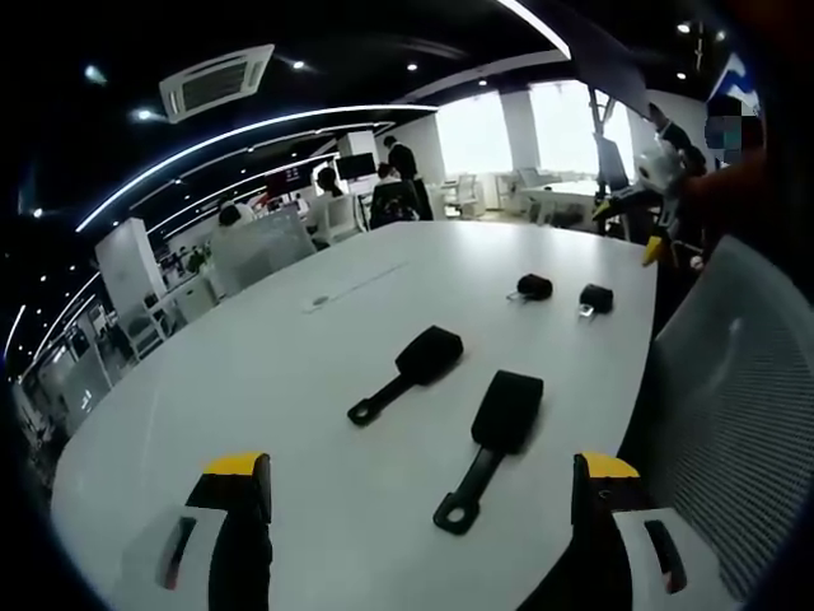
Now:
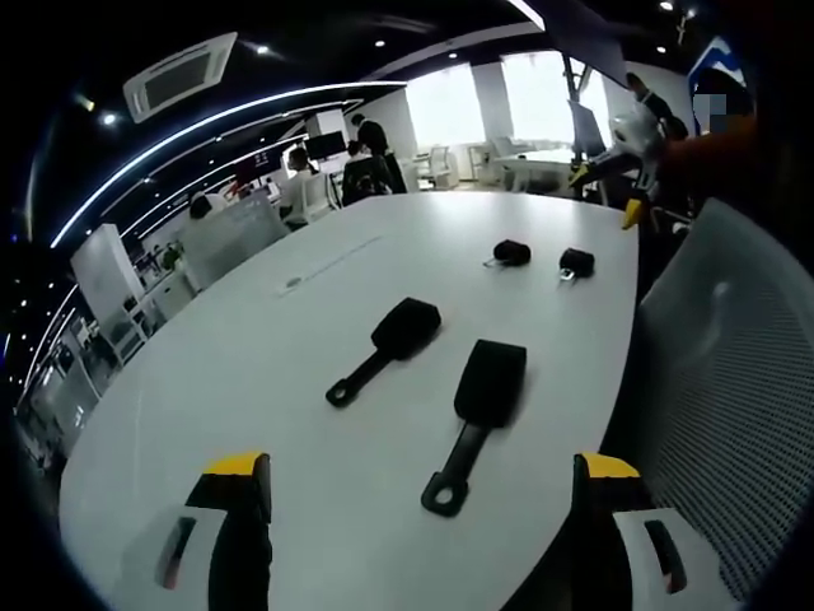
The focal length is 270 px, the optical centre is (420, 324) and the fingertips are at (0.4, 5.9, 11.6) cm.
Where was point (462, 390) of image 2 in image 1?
[480, 417]
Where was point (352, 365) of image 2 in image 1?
[376, 387]
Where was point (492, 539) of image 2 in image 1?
[499, 557]
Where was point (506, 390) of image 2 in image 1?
[521, 419]
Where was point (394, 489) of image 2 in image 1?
[408, 507]
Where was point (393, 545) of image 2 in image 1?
[402, 558]
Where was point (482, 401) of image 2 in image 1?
[498, 428]
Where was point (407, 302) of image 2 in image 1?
[432, 330]
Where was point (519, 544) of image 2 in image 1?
[525, 562]
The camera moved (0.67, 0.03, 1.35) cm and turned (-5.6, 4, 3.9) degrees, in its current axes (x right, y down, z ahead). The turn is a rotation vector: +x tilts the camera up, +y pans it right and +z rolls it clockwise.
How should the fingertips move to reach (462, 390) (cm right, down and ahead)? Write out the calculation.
Same point in image 1: (480, 417)
Lens distortion: small
Without the rotation = (480, 417) rotated by (5.6, -4, -3.9) degrees = (464, 384)
Parallax in y = 384 − 390 = -6 px, too small to triangulate
Depth by eye ≈ 21.9 cm
Right of the camera ≈ 3.5 cm
Down from the camera ≈ 5.5 cm
Offset = (right, down, depth) − fingertips = (3.5, 5.5, 21.9) − (0.4, 5.9, 11.6) = (3.1, -0.4, 10.3) cm
Between the fingers? no
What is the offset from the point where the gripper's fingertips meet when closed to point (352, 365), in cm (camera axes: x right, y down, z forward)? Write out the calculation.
Same point in image 1: (376, 387)
Lens distortion: small
Without the rotation = (376, 387) rotated by (5.6, -4, -3.9) degrees = (361, 364)
Parallax in x = 361 − 352 = 9 px, too small to triangulate
Depth by eye ≈ 30.5 cm
Right of the camera ≈ -7.9 cm
Down from the camera ≈ 4.8 cm
Offset = (right, down, depth) − fingertips = (-7.9, 4.8, 30.5) − (0.4, 5.9, 11.6) = (-8.3, -1.1, 18.9) cm
Between the fingers? no
